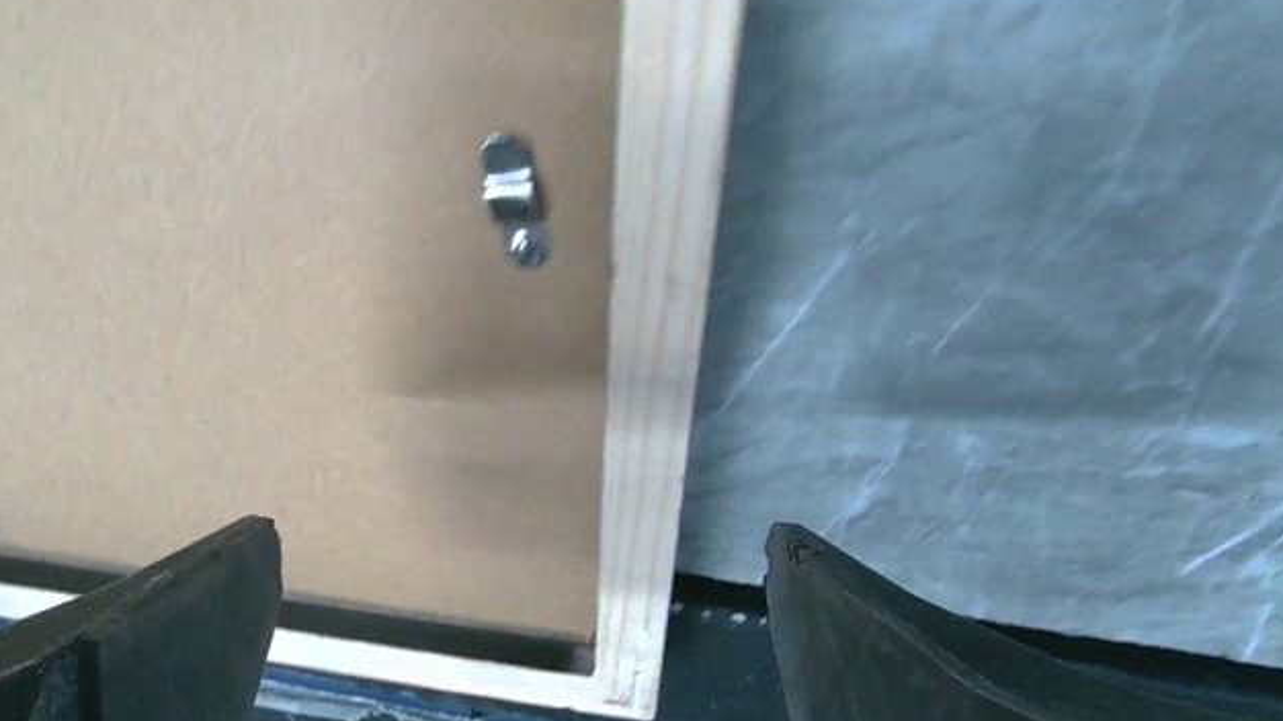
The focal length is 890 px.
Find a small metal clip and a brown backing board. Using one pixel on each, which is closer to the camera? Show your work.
Small metal clip: at (509, 168), depth ≈ 13.8 cm
Brown backing board: at (99, 291), depth ≈ 17.1 cm
Comparison: 13.8 < 17.1
Answer: small metal clip
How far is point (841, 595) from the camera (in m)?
0.109
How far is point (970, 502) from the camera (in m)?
0.177
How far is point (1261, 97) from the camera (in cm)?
12.2
